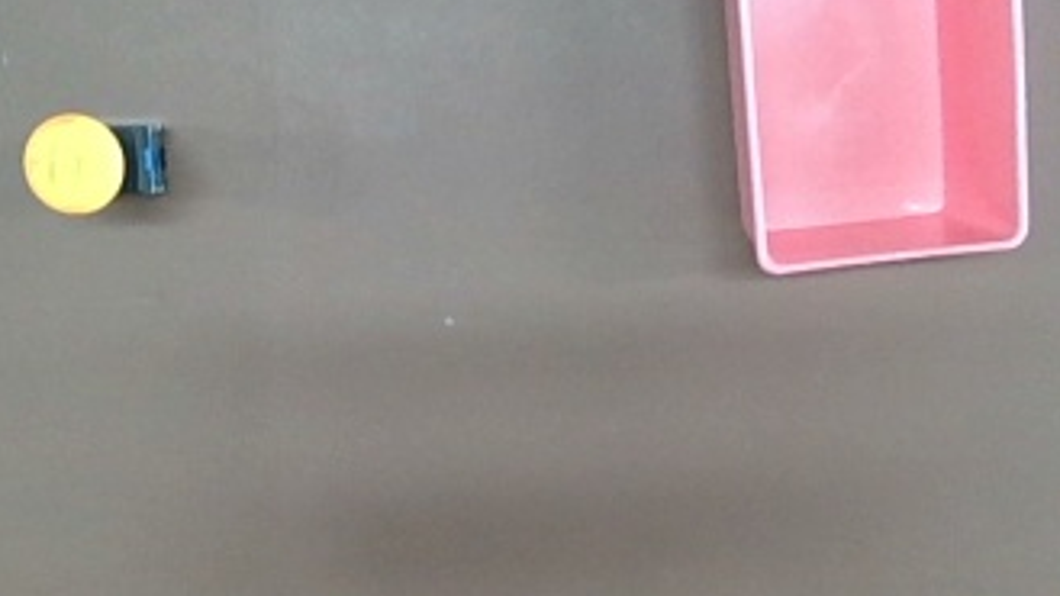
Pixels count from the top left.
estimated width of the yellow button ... 3.9 cm
